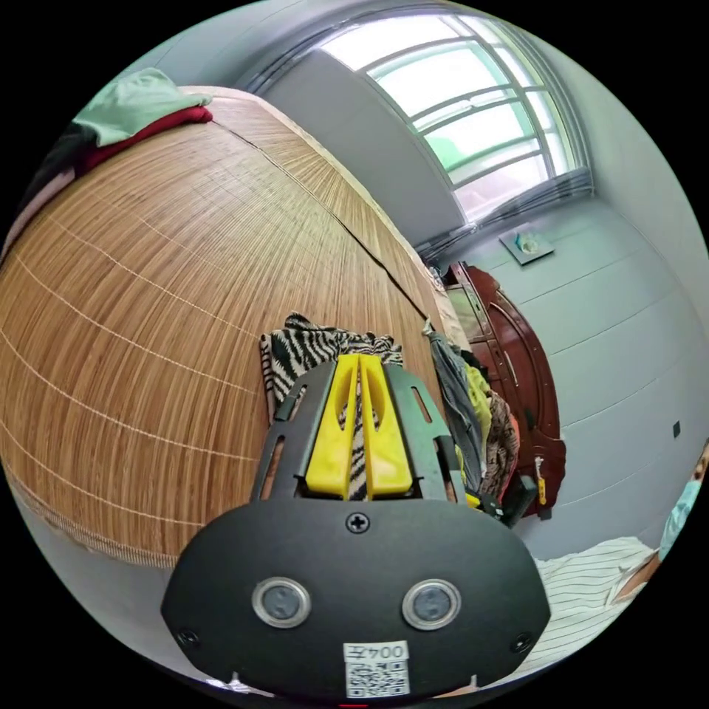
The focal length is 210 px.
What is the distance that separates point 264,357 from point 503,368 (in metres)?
1.736

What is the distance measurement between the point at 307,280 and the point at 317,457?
1.266ft

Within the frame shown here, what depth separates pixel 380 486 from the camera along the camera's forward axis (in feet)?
0.200

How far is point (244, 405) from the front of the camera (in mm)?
215

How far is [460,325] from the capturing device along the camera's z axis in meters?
1.694

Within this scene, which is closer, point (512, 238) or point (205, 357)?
point (205, 357)

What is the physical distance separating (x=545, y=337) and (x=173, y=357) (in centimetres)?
227.9

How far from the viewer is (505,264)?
1.900 metres

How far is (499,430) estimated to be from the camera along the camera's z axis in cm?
81.8

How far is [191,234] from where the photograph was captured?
0.209m

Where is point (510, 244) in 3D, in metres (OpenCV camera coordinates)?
(1.822, -1.394, 1.872)

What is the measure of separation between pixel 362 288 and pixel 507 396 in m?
1.426

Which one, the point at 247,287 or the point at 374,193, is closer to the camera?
the point at 247,287

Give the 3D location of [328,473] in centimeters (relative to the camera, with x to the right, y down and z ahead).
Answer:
(-1.0, 3.8, 6.4)

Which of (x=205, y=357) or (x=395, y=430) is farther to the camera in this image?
(x=205, y=357)

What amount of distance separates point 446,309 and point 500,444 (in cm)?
122.7

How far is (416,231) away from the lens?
2205mm

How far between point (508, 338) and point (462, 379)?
1.186m

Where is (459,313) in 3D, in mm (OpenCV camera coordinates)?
(960, -453, 1823)

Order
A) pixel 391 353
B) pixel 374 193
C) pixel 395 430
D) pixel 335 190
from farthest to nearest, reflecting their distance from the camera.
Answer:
pixel 374 193, pixel 335 190, pixel 391 353, pixel 395 430

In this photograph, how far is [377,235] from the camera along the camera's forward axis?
924 millimetres

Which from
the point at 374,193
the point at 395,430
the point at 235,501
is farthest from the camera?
the point at 374,193

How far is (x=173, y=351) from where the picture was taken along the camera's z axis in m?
0.167
